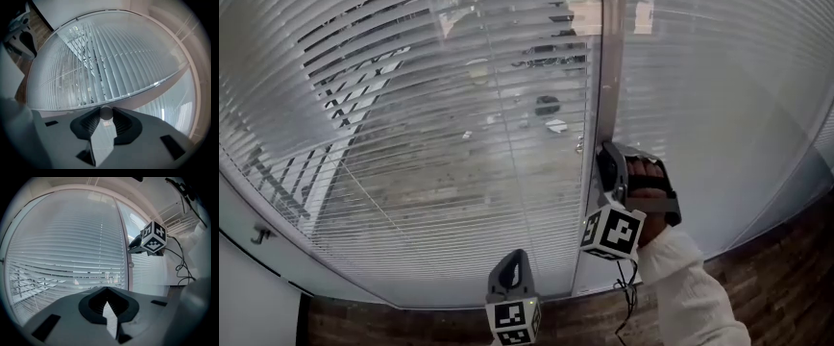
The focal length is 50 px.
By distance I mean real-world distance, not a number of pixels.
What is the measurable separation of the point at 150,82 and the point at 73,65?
31.1cm

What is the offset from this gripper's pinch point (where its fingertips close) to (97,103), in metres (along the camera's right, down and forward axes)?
(-0.018, 0.006, 0.032)

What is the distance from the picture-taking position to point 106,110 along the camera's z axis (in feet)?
0.344

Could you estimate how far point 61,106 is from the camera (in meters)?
0.150

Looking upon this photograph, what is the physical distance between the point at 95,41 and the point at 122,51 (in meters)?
0.144

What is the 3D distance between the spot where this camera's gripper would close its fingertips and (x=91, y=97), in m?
0.061

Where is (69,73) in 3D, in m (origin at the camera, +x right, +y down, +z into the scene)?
(-0.154, -0.041, 0.182)

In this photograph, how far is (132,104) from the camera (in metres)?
0.107

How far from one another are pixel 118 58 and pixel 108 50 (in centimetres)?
5.5

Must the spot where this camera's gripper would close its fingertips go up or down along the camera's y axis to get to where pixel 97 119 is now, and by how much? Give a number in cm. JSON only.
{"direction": "down", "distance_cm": 2.8}

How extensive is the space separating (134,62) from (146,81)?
83 millimetres

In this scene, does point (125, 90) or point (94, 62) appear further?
point (94, 62)

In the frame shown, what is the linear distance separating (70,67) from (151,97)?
0.315 m

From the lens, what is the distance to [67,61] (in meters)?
0.199

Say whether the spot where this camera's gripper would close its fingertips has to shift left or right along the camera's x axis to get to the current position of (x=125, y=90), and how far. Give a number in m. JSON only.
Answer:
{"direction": "right", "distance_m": 0.068}

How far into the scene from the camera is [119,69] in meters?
0.161

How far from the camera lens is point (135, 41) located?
18.2cm

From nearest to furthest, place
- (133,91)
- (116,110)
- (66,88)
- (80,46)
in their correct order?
(116,110), (133,91), (66,88), (80,46)

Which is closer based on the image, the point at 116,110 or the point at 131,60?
the point at 116,110

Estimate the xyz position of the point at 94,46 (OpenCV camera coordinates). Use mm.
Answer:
(-54, -173, 196)

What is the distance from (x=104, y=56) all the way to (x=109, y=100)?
157mm

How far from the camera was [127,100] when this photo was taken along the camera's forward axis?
110mm

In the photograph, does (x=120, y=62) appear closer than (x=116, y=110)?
No

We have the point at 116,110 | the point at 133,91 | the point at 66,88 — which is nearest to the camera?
the point at 116,110

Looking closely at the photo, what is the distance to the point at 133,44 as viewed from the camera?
179 mm

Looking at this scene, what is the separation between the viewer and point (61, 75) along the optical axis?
0.184 meters

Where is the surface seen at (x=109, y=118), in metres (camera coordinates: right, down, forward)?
(0.010, 0.080, 0.102)
